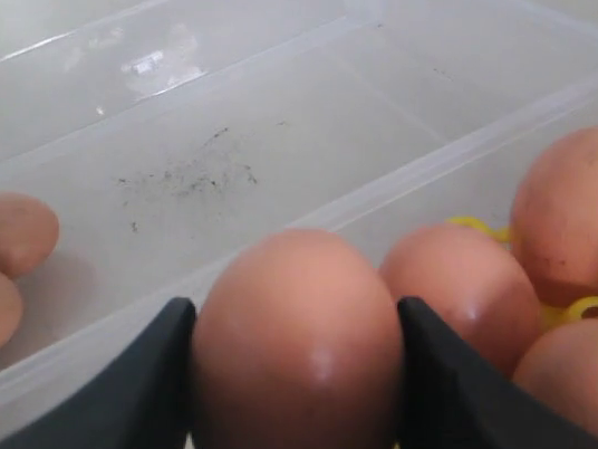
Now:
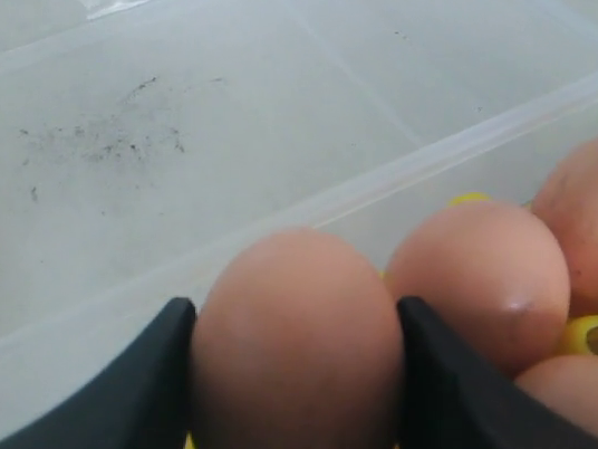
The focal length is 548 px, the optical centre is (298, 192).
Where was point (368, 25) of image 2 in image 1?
[410, 67]
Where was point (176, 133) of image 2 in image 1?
[249, 169]
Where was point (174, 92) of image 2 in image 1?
[244, 137]
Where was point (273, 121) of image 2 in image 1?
[332, 151]
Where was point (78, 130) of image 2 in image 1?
[166, 174]
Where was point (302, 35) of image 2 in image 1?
[352, 81]
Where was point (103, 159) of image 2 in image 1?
[189, 194]
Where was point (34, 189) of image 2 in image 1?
[133, 223]
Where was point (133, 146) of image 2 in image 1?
[213, 182]
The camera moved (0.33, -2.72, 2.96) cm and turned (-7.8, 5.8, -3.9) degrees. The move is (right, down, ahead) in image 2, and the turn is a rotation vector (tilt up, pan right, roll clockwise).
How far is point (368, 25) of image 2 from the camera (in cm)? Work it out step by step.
In image 1: (410, 67)
Lens distortion: small
Corrected for the turn = (410, 67) rotated by (7.8, -5.8, 3.9) degrees = (367, -5)
Shift in y = -5 − 25 = -30 px
Pixels from centre = -5 − 192 = -197 px
Depth = (focal length × move down − pixels from centre × move ahead) / shift = (548 × (-2.72) − (-197) × 2.96) / (-30) = (-1490.56 − (-583.12)) / (-30) = -907.44 / (-30) = 30.2 cm
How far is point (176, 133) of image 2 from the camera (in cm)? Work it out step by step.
In image 1: (249, 169)
Lens distortion: small
Corrected for the turn = (249, 169) rotated by (7.8, -5.8, 3.9) degrees = (195, 87)
Shift in y = 87 − 133 = -46 px
Pixels from centre = 87 − 192 = -105 px
Depth = (focal length × move down − pixels from centre × move ahead) / shift = (548 × (-2.72) − (-105) × 2.96) / (-46) = (-1490.56 − (-310.8)) / (-46) = -1179.76 / (-46) = 25.6 cm
